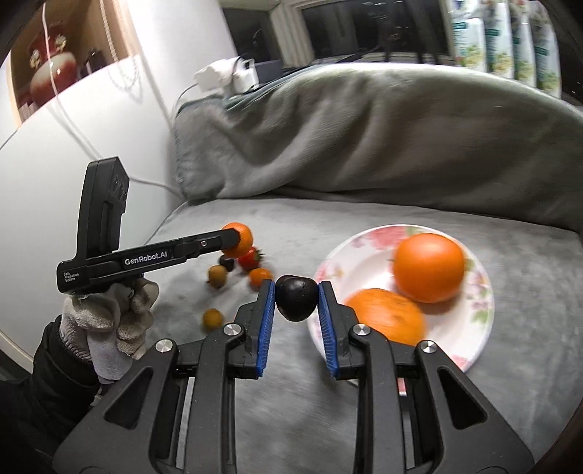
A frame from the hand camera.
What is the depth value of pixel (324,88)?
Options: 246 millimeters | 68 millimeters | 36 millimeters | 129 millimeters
246 millimeters
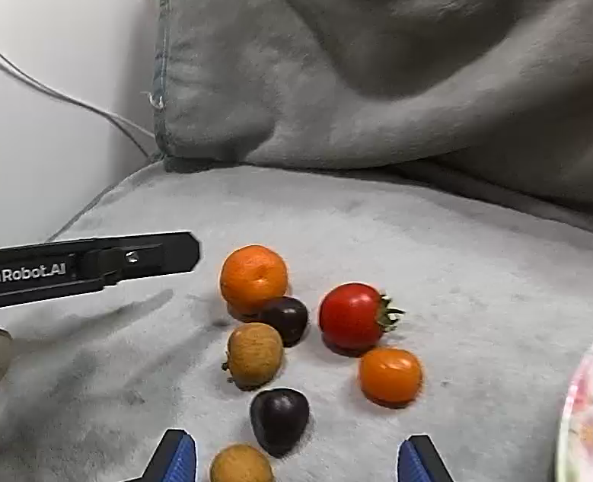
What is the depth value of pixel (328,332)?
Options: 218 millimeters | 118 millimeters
218 millimeters
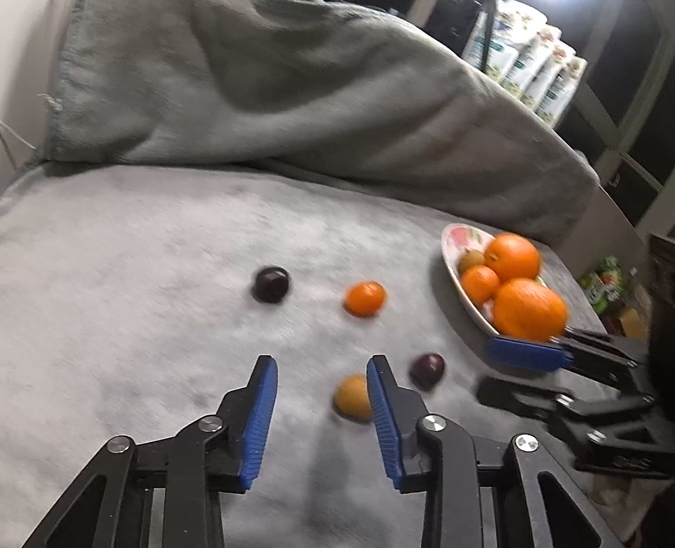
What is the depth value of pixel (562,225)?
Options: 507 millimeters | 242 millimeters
507 millimeters
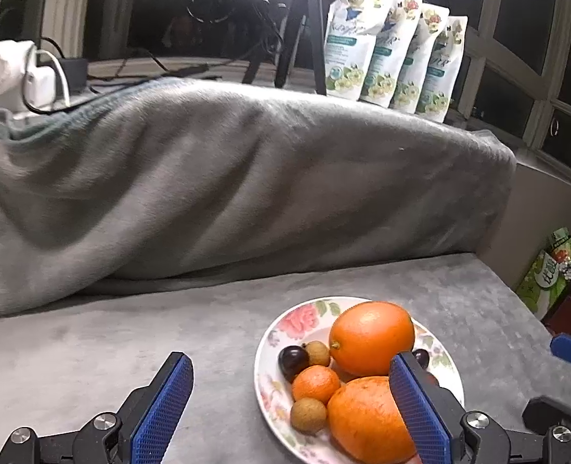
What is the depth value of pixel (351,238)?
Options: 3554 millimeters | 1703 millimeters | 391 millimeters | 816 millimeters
391 millimeters
